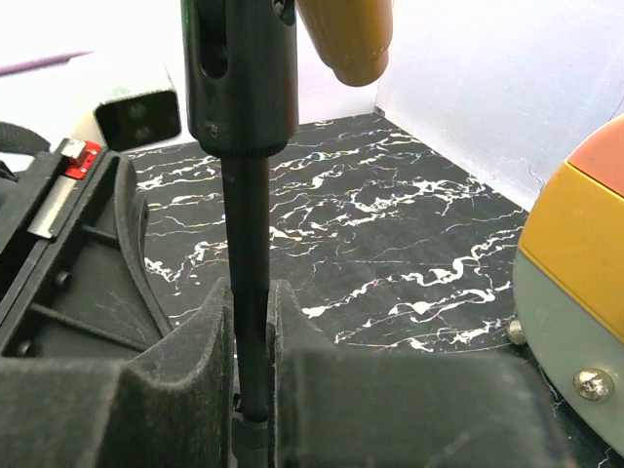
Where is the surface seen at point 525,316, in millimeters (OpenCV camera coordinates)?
(177, 69, 366)

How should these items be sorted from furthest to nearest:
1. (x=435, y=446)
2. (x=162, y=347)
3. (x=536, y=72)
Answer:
1. (x=536, y=72)
2. (x=162, y=347)
3. (x=435, y=446)

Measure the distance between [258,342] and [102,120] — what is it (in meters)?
0.146

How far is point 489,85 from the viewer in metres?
0.629

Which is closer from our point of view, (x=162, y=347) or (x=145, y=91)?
(x=162, y=347)

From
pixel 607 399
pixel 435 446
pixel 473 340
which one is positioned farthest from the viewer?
pixel 473 340

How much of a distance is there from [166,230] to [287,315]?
0.412m

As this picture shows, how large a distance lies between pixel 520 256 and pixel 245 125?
336mm

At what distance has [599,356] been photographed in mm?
308

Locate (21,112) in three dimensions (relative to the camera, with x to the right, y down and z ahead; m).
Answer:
(-0.382, -0.160, 0.523)

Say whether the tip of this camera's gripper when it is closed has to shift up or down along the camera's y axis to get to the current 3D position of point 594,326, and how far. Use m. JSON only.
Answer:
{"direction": "down", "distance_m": 0.045}

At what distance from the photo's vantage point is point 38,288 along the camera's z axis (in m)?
0.151

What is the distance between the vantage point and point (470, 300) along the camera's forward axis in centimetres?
44.6

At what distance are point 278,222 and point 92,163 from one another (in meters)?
0.342

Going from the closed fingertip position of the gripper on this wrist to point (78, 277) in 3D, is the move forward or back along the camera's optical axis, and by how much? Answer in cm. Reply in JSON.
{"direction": "forward", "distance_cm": 1.9}

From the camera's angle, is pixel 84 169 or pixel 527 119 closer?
pixel 84 169

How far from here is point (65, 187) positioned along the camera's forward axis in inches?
6.74

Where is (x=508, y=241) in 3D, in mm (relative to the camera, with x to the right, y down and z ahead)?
(238, 9, 535)

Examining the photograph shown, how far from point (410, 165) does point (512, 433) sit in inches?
25.96

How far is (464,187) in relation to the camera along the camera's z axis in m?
0.627

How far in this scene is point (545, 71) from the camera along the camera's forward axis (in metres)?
0.560

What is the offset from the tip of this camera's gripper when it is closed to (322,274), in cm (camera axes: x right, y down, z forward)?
(3.0, 2.4, 30.3)

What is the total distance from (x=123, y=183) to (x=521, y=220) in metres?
0.528

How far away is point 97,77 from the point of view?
202 millimetres

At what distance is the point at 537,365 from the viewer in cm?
39.0

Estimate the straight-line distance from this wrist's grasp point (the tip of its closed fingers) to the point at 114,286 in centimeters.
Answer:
6.6

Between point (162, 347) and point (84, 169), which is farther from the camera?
point (84, 169)
